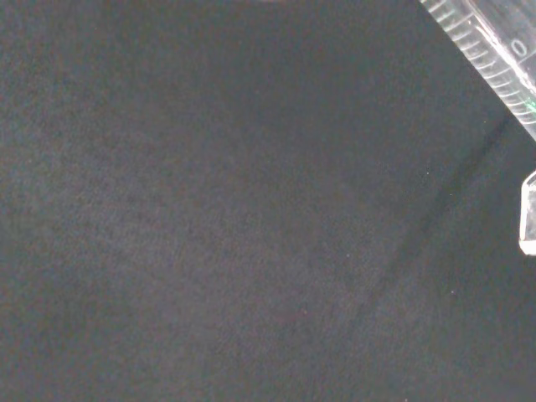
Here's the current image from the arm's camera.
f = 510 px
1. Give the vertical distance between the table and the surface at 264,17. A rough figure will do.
It's 0.00 m up.
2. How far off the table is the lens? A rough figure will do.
It's 0.28 m up.
